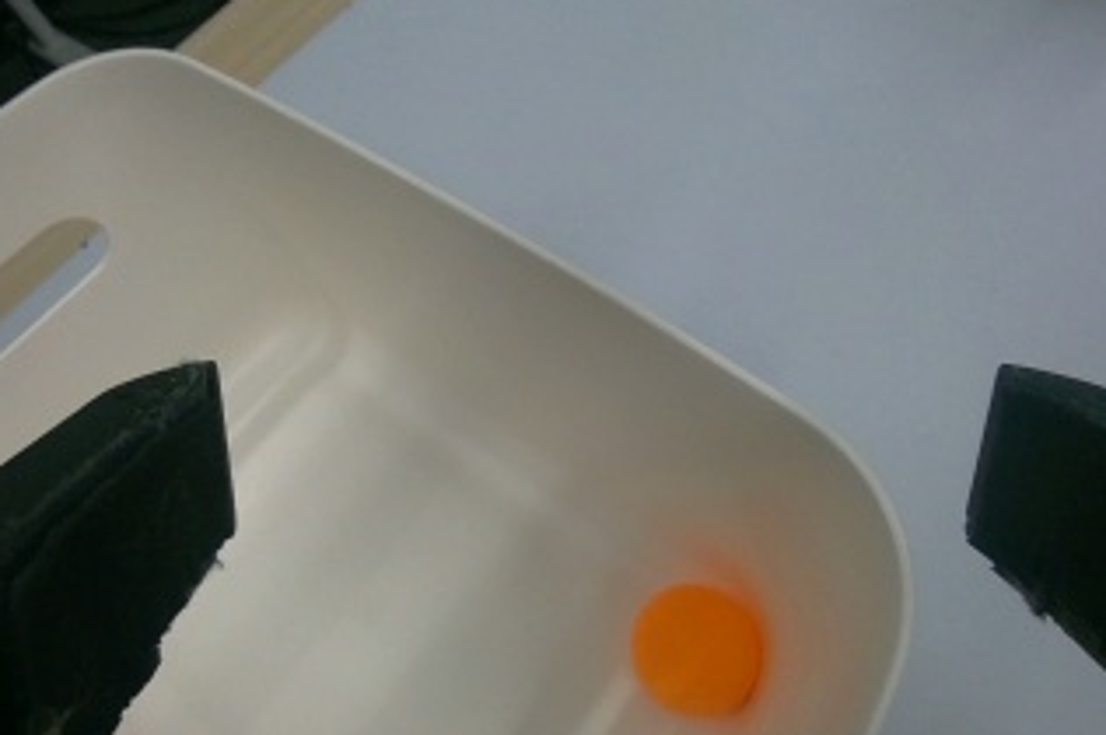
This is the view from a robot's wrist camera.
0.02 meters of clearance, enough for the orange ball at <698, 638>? No.
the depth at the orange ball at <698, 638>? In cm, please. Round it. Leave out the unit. 25
